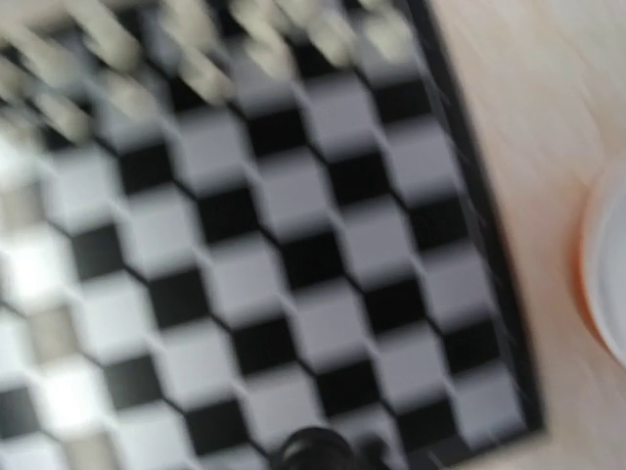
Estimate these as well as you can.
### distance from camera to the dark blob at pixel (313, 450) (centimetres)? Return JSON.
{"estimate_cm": 9.9}

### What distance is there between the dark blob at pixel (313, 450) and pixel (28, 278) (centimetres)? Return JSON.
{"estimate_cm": 17.9}

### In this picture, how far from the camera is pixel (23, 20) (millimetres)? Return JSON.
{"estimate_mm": 236}

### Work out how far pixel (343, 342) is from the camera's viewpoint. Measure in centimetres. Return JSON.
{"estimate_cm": 22.7}

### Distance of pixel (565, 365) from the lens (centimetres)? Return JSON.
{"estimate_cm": 25.3}

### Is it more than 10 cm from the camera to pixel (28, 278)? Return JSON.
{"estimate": true}

